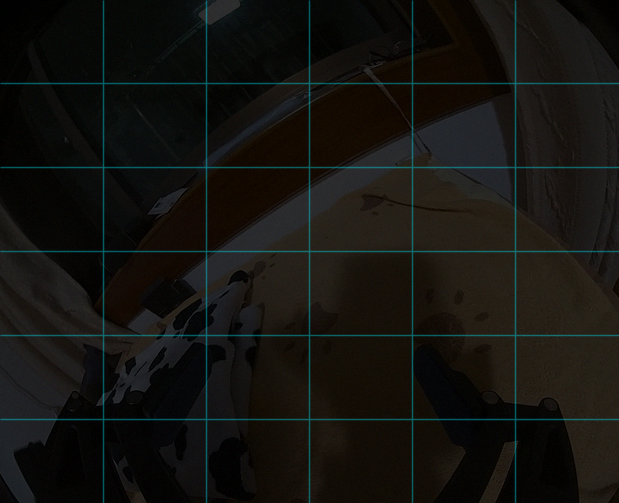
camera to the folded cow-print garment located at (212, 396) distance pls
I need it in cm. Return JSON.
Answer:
{"estimate_cm": 18.4}
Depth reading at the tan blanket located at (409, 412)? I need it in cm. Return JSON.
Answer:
{"estimate_cm": 11.7}
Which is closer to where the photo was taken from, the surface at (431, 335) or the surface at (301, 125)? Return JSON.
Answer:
{"estimate": "surface at (431, 335)"}
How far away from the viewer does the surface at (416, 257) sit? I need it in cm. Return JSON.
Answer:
{"estimate_cm": 21.1}
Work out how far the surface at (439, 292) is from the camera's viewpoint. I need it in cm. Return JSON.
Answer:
{"estimate_cm": 16.9}
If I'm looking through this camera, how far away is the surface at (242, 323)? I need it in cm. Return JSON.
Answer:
{"estimate_cm": 27.4}
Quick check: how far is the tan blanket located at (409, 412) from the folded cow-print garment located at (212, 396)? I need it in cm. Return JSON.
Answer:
{"estimate_cm": 16.7}
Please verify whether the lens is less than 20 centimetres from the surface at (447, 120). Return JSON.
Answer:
{"estimate": false}
